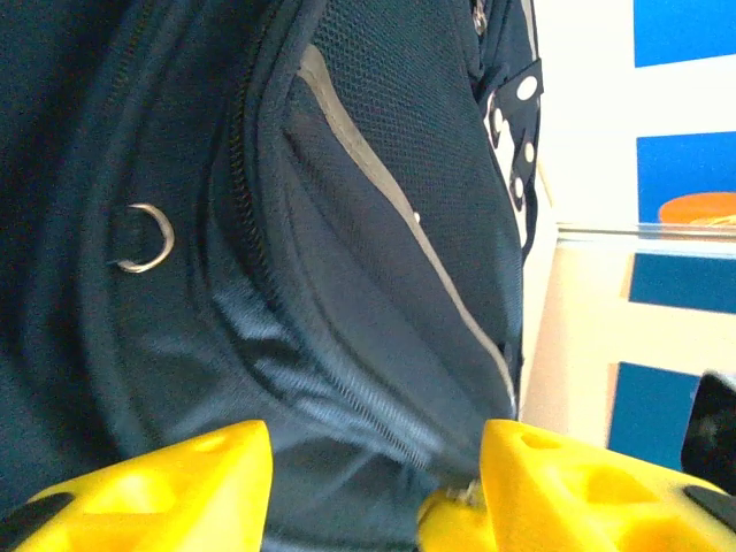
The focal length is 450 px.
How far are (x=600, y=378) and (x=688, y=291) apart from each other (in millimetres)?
209

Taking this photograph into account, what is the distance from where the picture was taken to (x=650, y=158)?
0.645 m

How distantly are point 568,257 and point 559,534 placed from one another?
2.956 feet

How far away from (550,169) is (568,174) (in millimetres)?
30

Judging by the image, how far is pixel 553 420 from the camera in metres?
0.786

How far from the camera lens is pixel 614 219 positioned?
82.0cm

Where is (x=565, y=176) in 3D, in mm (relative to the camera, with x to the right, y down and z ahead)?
(327, -164, 748)

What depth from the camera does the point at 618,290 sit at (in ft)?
2.673

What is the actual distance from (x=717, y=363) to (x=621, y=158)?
362mm

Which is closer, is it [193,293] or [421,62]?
[193,293]

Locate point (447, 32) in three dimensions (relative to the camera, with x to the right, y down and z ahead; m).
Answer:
(0.032, -0.099, 0.183)

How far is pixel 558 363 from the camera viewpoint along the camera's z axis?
0.816 meters

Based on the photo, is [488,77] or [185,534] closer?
[185,534]

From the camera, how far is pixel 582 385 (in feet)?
2.578

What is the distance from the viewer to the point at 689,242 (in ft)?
2.554

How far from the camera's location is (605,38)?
493 mm
